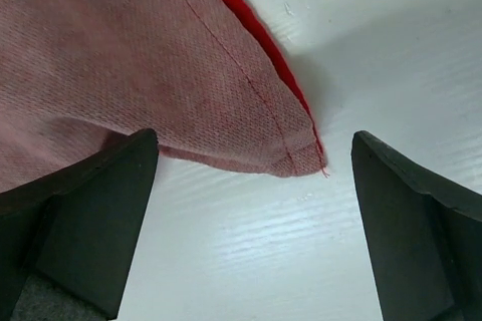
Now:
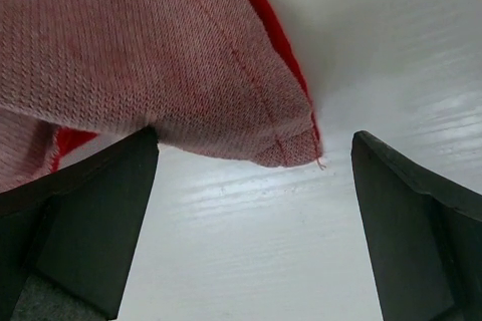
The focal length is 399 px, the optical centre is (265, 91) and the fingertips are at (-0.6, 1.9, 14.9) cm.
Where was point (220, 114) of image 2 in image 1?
[241, 128]
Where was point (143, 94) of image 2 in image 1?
[180, 116]
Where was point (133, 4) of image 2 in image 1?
[173, 50]
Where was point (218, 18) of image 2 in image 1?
[236, 57]
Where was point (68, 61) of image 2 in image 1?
[130, 92]
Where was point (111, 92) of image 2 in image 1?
[159, 114]
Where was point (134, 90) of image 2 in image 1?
[173, 112]
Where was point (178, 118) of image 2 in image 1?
[208, 133]
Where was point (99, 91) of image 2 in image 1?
[151, 113]
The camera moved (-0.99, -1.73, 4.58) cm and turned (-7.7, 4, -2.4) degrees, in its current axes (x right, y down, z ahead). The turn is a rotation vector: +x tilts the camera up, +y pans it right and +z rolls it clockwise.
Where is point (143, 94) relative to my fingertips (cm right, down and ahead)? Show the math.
Match in image 1: (180, 116)
Lens distortion: small
Without the rotation = (180, 116) rotated by (7.7, -4, 2.4) degrees = (150, 58)
Shift in y = 58 − 94 = -36 px
Pixels from centre = 58 − 91 = -33 px
Depth = (focal length × move down − pixels from centre × move ahead) / shift = (399 × (-1.73) − (-33) × 4.58) / (-36) = (-690.27 − (-151.14)) / (-36) = -539.13 / (-36) = 15.0 cm
Right of the camera = (x − centre x) × depth / focal length = (143 − 265) × 15.0 / 399 = -4.6 cm
Down from the camera = (y − centre y) × depth / focal length = (94 − 91) × 15.0 / 399 = 0.1 cm
Offset = (right, down, depth) − fingertips = (-4.6, 0.1, 15.0) − (-0.6, 1.9, 14.9) = (-4.0, -1.8, 0.1) cm
Is that point where the fingertips would close? maybe
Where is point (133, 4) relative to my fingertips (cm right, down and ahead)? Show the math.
Match in image 1: (173, 50)
Lens distortion: small
Without the rotation = (173, 50) rotated by (7.7, -4, 2.4) degrees = (144, -11)
Shift in y = -11 − 4 = -15 px
Pixels from centre = -11 − 91 = -102 px
Depth = (focal length × move down − pixels from centre × move ahead) / shift = (399 × (-1.73) − (-102) × 4.58) / (-15) = (-690.27 − (-467.16)) / (-15) = -223.11 / (-15) = 14.9 cm
Right of the camera = (x − centre x) × depth / focal length = (133 − 265) × 14.9 / 399 = -4.9 cm
Down from the camera = (y − centre y) × depth / focal length = (4 − 91) × 14.9 / 399 = -3.2 cm
Offset = (right, down, depth) − fingertips = (-4.9, -3.2, 14.9) − (-0.6, 1.9, 14.9) = (-4.3, -5.1, 0.0) cm
Is that point where the fingertips would close? no
